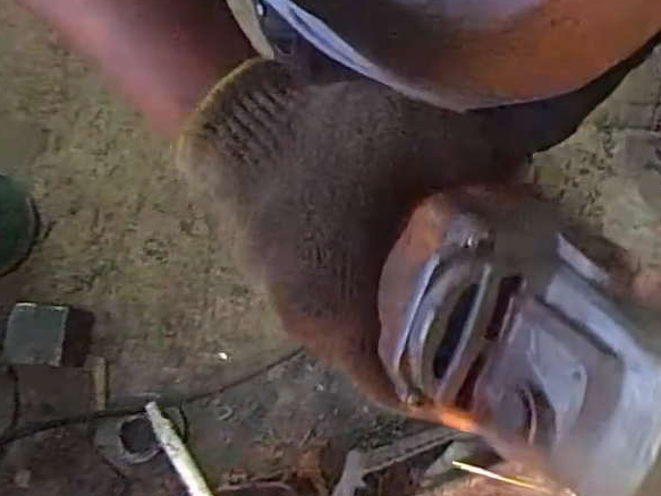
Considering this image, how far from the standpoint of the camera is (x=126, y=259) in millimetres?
1273

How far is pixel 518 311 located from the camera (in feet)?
0.619

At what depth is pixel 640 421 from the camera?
0.161m

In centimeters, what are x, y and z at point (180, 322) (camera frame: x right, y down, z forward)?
(-26.4, 13.1, 125.4)

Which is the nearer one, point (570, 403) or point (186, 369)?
point (570, 403)

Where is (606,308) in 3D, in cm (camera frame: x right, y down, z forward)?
(7.2, 1.6, 17.5)

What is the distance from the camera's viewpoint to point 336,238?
0.235 meters

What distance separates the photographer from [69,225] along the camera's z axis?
4.302 ft

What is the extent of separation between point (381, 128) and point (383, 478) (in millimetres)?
864

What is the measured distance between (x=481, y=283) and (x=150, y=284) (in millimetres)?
1140

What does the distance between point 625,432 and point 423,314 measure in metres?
0.061

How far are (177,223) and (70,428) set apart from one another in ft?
1.295

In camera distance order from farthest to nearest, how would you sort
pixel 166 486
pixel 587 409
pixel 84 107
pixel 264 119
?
1. pixel 84 107
2. pixel 166 486
3. pixel 264 119
4. pixel 587 409

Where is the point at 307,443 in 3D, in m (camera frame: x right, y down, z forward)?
(-0.036, 0.333, 1.191)

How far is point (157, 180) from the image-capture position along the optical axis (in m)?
1.284

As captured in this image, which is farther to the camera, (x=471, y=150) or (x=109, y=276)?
(x=109, y=276)

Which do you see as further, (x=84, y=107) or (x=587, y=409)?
(x=84, y=107)

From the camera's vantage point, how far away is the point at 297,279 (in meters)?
0.245

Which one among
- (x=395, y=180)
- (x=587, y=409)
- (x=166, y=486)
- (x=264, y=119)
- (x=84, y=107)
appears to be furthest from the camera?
(x=84, y=107)

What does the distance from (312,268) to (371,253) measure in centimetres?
2.1

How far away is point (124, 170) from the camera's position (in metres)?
1.282

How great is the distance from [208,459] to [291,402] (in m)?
0.164

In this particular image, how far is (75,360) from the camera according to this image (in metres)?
1.208
